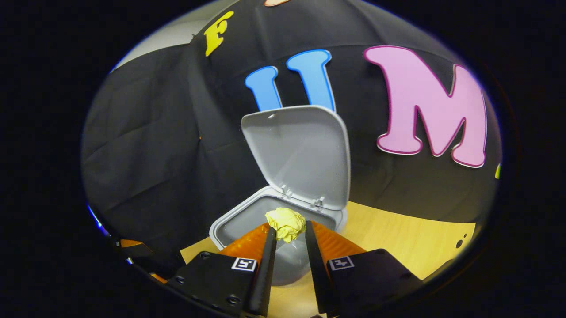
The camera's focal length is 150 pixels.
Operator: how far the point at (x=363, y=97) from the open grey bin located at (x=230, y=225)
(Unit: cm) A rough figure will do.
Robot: About 41 centimetres.
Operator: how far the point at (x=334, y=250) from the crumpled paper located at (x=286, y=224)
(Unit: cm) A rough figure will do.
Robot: About 6 centimetres.
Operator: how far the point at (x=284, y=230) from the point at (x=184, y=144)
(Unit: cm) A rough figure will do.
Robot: About 69 centimetres.
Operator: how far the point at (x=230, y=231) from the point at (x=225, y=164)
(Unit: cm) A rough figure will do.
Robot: About 45 centimetres.
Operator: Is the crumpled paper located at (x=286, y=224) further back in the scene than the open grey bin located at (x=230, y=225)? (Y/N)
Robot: N
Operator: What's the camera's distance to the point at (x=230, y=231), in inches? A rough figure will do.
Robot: 9 inches or so.
